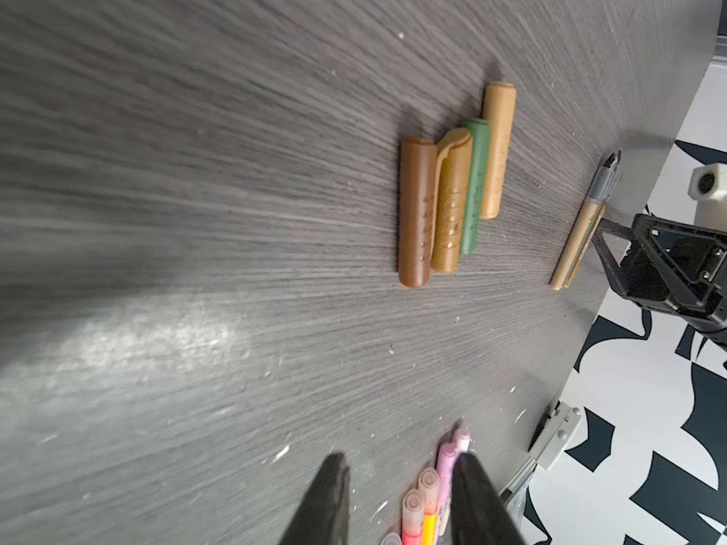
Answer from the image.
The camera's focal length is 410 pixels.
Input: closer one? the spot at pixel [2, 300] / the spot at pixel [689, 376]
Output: the spot at pixel [2, 300]
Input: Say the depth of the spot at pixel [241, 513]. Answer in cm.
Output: 16.0 centimeters
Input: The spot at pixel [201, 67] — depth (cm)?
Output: 8.6 centimeters
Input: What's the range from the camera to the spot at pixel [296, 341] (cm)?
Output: 14.4 centimeters
